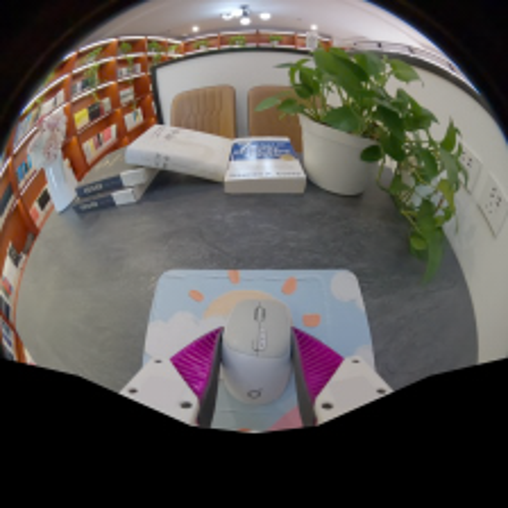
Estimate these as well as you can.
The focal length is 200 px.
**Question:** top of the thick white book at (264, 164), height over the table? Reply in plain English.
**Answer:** The top of the thick white book at (264, 164) is 32 mm above the table.

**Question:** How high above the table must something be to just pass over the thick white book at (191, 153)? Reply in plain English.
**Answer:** The top of the thick white book at (191, 153) is 104 mm above the table.

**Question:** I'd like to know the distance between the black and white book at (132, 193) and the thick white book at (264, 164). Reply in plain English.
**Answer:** Between the black and white book at (132, 193) and the thick white book at (264, 164), the distance is 265 mm.

